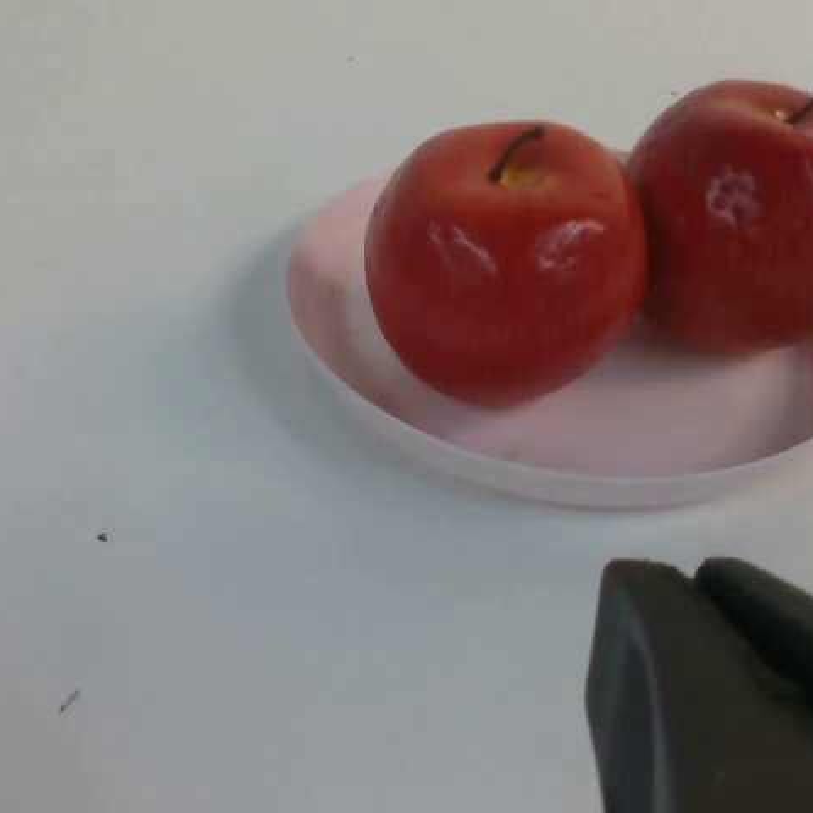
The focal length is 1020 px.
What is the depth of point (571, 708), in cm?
23.9
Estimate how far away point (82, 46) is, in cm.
53.1
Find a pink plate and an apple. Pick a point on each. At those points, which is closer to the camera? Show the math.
Pink plate: at (666, 424), depth ~ 30.6 cm
Apple: at (507, 261), depth ~ 26.4 cm
Compare the depths: 26.4 < 30.6
Answer: apple
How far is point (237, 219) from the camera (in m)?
0.40
